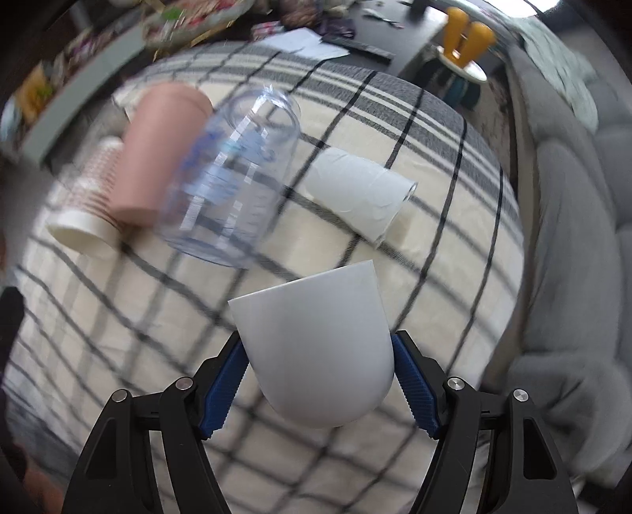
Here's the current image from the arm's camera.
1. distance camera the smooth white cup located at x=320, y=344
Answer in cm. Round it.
8
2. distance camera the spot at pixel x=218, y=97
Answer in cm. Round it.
20
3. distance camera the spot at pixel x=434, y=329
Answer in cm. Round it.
17
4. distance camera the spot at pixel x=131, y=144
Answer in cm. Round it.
12
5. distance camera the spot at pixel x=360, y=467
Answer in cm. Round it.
15
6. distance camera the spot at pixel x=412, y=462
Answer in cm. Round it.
15
